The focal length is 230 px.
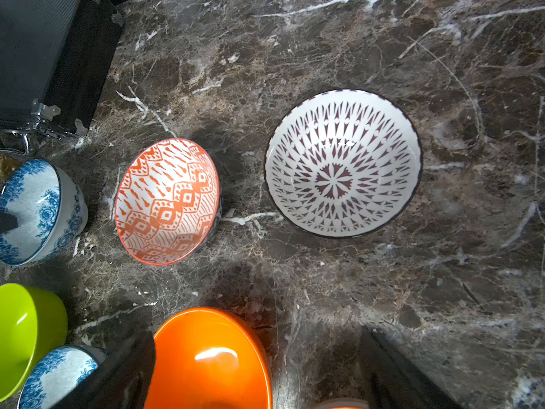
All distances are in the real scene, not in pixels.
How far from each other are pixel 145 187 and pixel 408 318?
0.280 meters

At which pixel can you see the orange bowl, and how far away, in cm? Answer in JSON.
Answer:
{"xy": [213, 361], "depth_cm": 21.2}

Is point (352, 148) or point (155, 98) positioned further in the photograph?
point (155, 98)

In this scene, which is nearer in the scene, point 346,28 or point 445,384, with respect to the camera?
point 445,384

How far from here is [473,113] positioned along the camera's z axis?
0.229 meters

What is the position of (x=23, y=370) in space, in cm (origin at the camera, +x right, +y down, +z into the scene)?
(-30.0, 18.7, 24.6)

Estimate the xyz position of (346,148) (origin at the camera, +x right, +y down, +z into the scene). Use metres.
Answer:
(0.069, -0.049, 0.227)

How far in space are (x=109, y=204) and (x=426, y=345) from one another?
14.87 inches

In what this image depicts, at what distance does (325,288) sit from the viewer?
0.220 metres

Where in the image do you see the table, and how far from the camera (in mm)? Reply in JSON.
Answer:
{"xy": [460, 283], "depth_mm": 201}

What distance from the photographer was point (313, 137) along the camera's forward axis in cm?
22.6

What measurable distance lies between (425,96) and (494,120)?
5.8cm

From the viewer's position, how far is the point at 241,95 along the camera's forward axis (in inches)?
11.35

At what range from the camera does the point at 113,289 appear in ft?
0.872

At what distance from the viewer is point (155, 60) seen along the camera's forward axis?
0.336 m

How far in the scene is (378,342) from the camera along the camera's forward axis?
0.282 ft

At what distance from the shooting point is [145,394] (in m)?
0.083

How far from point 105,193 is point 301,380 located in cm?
32.0

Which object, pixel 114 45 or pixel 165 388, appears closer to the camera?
pixel 165 388
